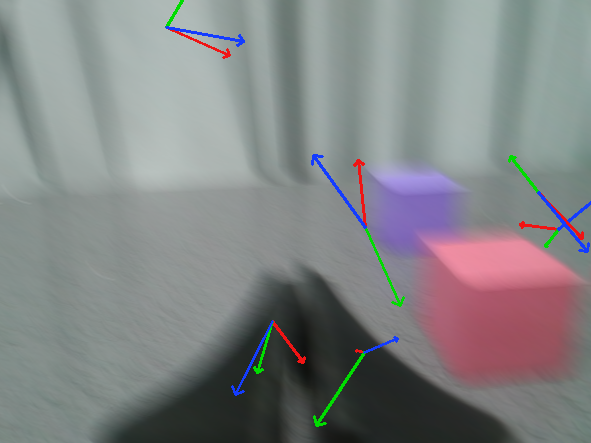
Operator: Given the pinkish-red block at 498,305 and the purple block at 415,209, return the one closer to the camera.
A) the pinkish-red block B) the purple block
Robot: A
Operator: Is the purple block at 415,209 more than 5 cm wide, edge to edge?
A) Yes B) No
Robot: A
